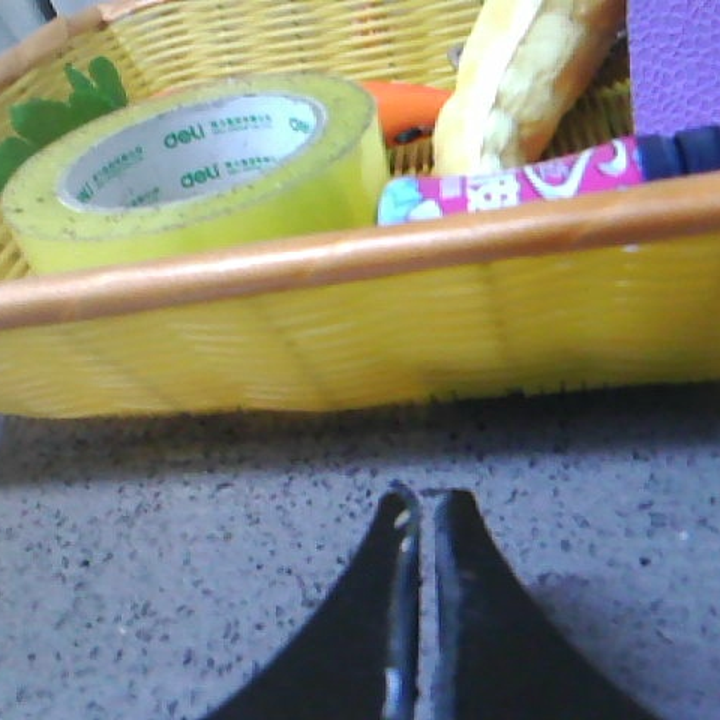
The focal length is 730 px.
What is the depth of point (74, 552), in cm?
18.0
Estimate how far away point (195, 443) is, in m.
0.203
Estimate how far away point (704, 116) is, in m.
0.235
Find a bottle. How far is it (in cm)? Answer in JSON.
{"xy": [629, 161], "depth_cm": 16.3}
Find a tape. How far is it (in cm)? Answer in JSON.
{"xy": [222, 164], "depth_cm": 26.5}
